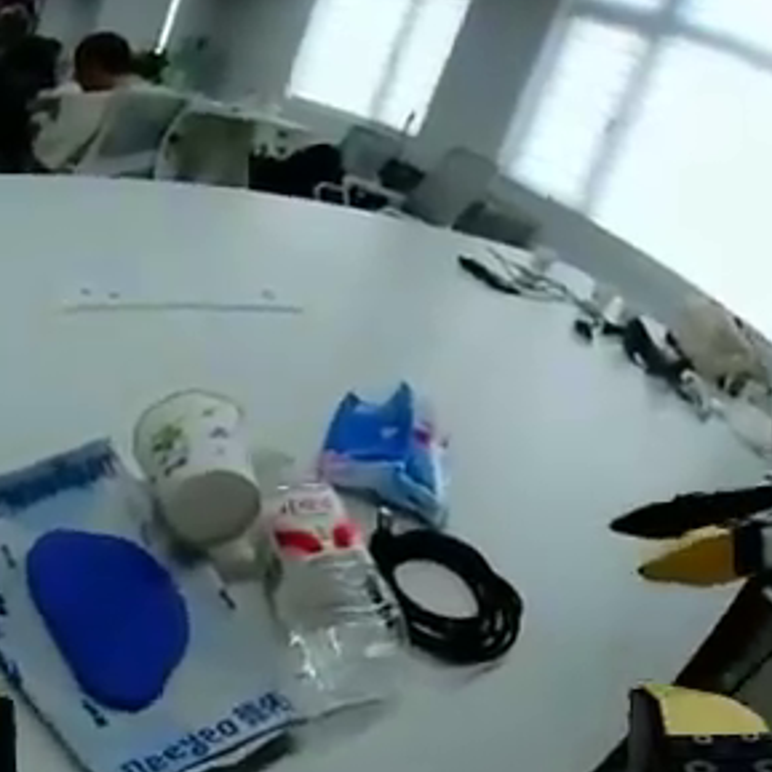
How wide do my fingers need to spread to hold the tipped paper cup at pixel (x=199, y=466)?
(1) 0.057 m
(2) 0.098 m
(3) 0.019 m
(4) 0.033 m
1
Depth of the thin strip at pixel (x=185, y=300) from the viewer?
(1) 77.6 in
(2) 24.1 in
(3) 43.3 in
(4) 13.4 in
2
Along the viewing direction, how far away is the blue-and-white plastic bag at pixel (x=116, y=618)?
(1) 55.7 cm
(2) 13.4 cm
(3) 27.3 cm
3
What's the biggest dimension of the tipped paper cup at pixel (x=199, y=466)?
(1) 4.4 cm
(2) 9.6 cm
2
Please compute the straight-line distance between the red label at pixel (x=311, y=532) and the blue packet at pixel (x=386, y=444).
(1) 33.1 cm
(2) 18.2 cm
2
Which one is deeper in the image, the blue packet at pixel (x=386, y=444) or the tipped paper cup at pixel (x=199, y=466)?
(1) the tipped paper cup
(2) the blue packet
2
